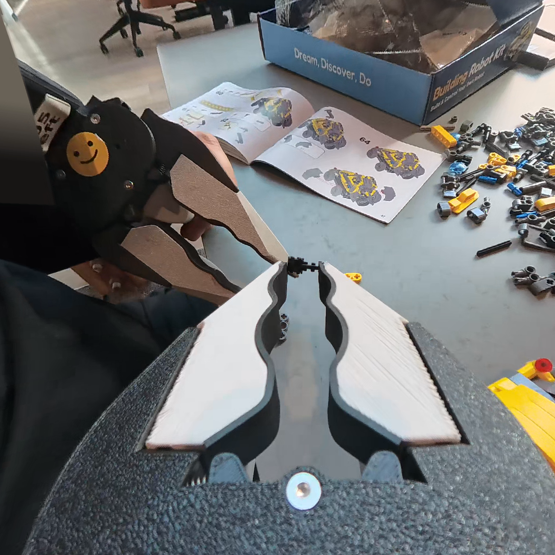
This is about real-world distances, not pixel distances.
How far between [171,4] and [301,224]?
24.20 inches

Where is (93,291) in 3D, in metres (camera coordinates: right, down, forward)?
(-0.689, 0.060, 1.233)

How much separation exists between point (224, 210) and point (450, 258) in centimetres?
18.7

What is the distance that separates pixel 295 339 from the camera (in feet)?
0.734

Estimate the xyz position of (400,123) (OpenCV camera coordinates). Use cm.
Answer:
(15.5, -18.9, 37.5)

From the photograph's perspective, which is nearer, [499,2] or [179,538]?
[179,538]

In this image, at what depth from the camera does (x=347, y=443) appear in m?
0.070

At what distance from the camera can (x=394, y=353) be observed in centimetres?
8.1

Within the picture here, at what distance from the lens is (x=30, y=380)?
17.6 centimetres

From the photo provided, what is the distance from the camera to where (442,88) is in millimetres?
340

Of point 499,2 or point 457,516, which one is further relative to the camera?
point 499,2

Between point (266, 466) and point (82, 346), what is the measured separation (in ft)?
0.478

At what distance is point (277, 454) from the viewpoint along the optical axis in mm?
179

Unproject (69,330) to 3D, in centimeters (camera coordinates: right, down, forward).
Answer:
(-13.9, 3.7, 21.9)

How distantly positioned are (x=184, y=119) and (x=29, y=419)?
0.404 m

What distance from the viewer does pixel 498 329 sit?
200 mm

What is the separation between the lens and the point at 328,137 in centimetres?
35.9

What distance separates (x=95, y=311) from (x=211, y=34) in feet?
2.142

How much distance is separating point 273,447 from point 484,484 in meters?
0.153

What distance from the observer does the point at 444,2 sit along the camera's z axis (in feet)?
1.256

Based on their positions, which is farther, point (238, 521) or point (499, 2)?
point (499, 2)
